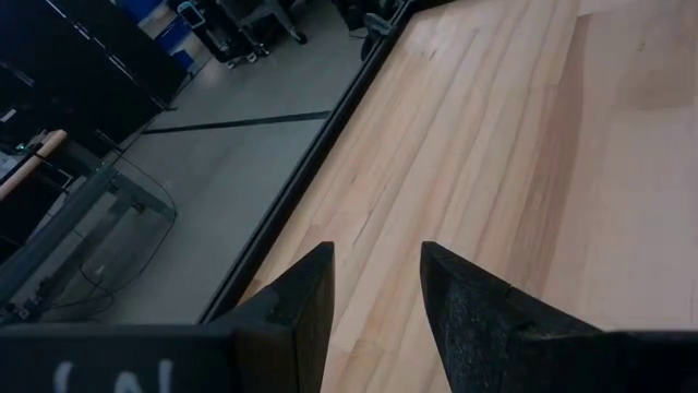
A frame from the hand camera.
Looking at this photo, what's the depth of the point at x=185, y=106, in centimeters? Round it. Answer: That's 438 centimeters.
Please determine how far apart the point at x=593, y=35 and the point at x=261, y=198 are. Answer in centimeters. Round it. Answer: Looks like 199 centimeters.
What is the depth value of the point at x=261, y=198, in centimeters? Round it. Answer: About 217 centimeters.
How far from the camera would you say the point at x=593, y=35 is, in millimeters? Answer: Estimated at 347 millimeters.
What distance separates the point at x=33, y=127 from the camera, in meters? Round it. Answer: Somewhere near 3.66 meters.
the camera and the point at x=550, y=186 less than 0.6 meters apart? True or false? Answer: true
